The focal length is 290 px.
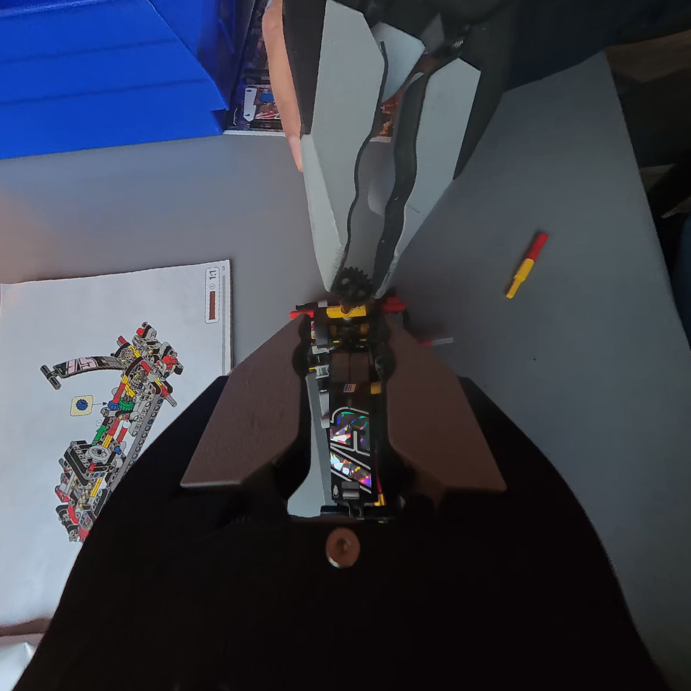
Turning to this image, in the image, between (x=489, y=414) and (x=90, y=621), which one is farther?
(x=489, y=414)

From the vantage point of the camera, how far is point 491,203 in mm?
231

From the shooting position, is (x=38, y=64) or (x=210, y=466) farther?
(x=38, y=64)

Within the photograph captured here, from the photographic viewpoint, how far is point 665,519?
0.591 feet

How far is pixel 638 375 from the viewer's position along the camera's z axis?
0.20 m

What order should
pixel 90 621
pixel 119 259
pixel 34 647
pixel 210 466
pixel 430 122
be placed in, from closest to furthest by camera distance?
1. pixel 90 621
2. pixel 210 466
3. pixel 430 122
4. pixel 34 647
5. pixel 119 259

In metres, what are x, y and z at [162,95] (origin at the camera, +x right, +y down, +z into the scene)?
(-0.142, -0.193, 0.224)

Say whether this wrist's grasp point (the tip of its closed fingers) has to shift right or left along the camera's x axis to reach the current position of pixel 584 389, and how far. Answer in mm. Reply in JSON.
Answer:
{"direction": "right", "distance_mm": 164}

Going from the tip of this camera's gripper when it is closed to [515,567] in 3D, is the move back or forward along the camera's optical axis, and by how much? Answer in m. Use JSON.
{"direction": "back", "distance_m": 0.104}

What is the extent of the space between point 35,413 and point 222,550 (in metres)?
0.28

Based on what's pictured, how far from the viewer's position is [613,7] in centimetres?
20.6

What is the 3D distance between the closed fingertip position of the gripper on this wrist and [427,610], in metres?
0.12

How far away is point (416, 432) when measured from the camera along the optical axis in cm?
7.5

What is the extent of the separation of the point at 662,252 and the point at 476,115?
0.651 feet

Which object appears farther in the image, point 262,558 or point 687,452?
point 687,452

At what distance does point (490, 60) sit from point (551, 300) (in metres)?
0.15

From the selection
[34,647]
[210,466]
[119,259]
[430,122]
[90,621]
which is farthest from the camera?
[119,259]

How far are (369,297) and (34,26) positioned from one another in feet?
0.87

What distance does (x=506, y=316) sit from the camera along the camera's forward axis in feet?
0.70

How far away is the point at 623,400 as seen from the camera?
0.20 m

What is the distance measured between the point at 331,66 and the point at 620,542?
29.4 centimetres

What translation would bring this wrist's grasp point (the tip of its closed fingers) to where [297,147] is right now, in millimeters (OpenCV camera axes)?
(-23, -81, -11)

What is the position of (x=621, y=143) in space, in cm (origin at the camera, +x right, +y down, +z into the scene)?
(22.1, -16.1, 23.2)

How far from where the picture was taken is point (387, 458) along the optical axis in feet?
0.23

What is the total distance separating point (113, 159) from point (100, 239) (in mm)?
82

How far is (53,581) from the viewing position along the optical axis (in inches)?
7.74

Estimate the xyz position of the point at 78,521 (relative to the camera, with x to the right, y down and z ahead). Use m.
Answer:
(-0.187, 0.124, 0.204)
